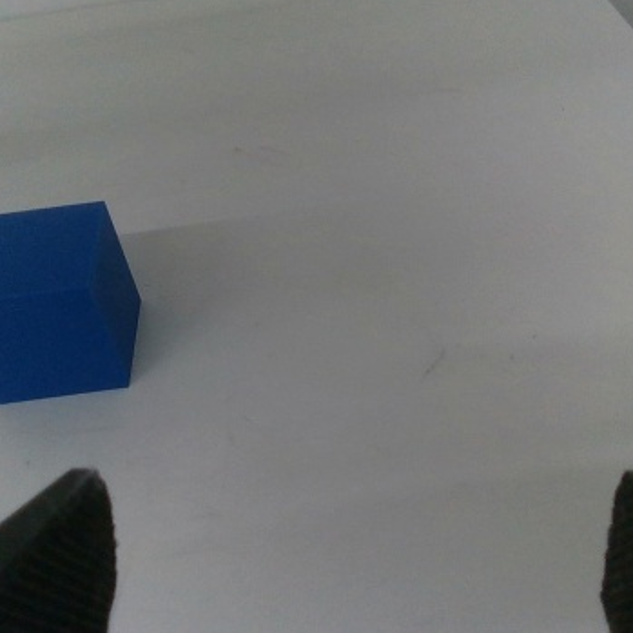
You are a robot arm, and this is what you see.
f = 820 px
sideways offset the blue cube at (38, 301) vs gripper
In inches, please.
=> Left 4.0 in.
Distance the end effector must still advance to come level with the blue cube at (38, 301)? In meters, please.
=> About 0.159 m.
